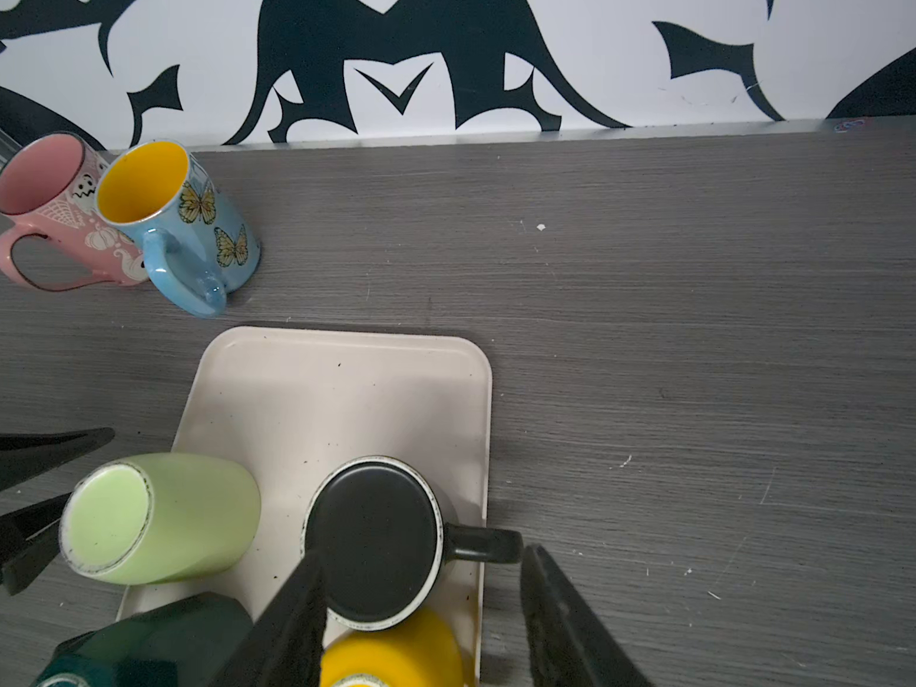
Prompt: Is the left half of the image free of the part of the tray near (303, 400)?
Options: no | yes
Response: no

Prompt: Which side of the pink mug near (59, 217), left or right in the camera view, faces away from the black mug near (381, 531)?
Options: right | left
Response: left

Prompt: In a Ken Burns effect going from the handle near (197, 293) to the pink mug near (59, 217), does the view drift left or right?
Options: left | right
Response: left

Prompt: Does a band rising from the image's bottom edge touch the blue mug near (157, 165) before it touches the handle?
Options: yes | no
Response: no

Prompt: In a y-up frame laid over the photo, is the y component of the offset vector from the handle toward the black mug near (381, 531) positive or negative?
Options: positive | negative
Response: negative

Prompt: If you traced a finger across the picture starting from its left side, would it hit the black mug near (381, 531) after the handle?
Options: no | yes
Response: yes

